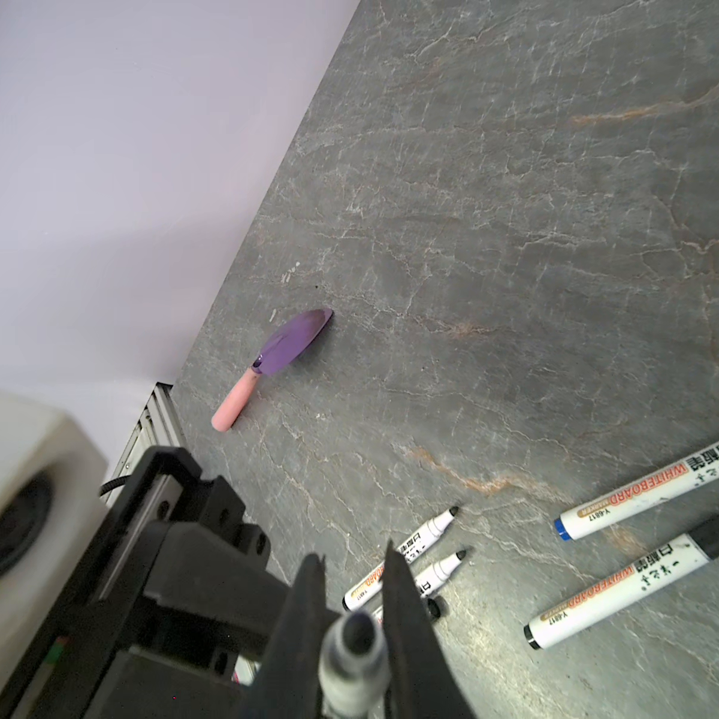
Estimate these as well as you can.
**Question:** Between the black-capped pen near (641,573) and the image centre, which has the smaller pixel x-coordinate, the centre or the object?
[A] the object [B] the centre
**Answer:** [B]

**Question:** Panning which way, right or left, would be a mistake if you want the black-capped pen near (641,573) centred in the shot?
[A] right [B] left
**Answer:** [B]

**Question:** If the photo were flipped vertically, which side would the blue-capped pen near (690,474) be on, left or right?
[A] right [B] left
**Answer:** [A]

